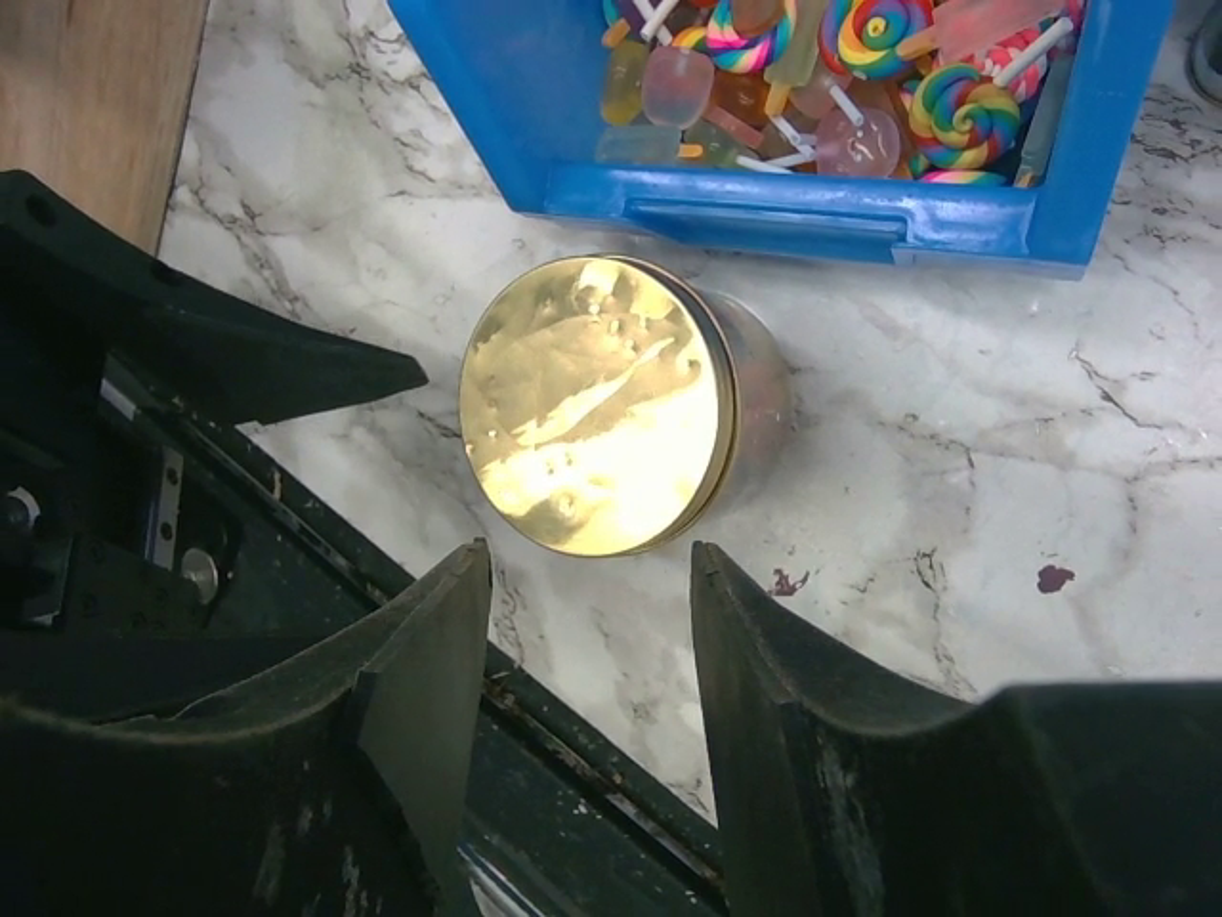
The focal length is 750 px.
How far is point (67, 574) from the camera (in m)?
0.187
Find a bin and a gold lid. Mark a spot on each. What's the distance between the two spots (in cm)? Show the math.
Bin: at (516, 65), depth ≈ 19.2 cm
Gold lid: at (596, 392), depth ≈ 20.0 cm
Offset in the image plane ≈ 8.6 cm
Depth offset = 20.0 - 19.2 = 0.8 cm
Total distance = √(offset in the image plane² + depth offset²) = √(8.6² + 0.8²) = 8.6 cm
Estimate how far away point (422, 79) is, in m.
0.303
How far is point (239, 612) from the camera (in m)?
0.388
